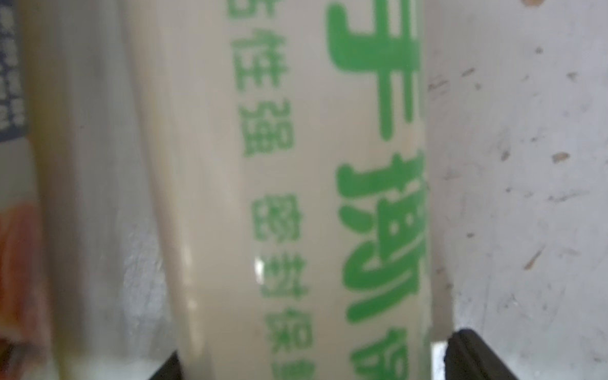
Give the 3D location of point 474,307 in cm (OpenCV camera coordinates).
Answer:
(5.0, 3.2, 10.0)

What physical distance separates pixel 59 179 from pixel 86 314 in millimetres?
35

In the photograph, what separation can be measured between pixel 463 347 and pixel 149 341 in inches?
3.29

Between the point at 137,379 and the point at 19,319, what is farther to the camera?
the point at 137,379

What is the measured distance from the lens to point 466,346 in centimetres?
8.4

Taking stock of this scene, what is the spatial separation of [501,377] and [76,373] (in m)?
0.111

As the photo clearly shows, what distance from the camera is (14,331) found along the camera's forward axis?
77 mm

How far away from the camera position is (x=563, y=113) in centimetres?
8.4

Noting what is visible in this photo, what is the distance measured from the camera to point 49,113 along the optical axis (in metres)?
0.087

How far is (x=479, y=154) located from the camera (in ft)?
0.287

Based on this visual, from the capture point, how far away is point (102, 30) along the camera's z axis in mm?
81

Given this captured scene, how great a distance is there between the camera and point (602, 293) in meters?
0.097

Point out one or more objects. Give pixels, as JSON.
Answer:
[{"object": "green-print roll", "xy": [297, 113]}]

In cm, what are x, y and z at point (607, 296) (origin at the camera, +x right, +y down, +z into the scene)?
(9.0, 2.9, 9.7)

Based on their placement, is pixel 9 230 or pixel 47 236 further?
pixel 47 236

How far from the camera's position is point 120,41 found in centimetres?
8.2

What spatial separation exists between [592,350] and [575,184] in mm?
51
